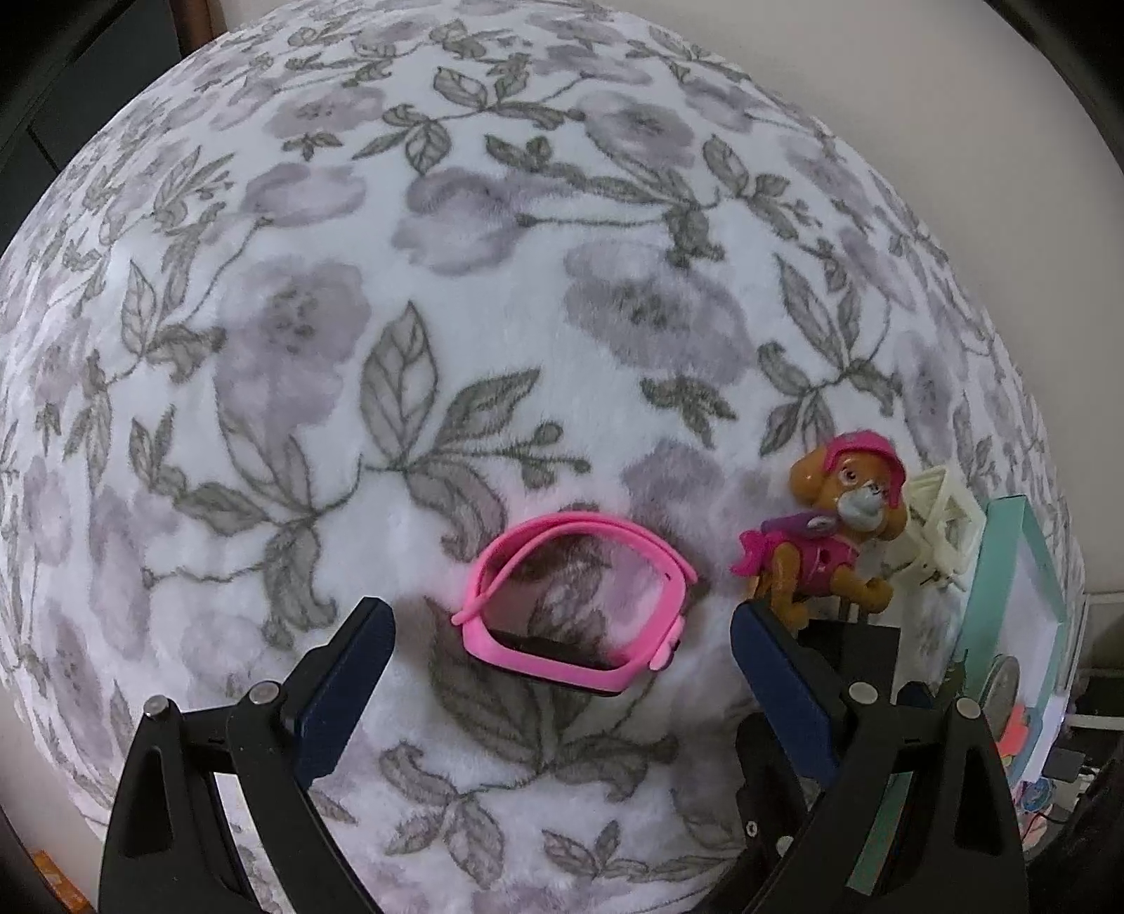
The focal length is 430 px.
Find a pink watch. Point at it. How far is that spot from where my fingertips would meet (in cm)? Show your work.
Where the fingertips would meet: at (559, 595), depth ≈ 13.1 cm
Pink watch: at (650, 652), depth ≈ 10.8 cm
Ahead = object depth - fingertip depth = 10.8 - 13.1 = -2.3 cm
Right of the fingertips ≈ 2.4 cm
Down from the fingertips ≈ 1.0 cm
Total distance = √(ahead² + right² + down²) = √((-2.3)² + 2.4² + 1.0²) = 3.5 cm
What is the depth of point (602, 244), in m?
0.145
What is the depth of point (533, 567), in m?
0.125
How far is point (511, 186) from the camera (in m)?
0.143
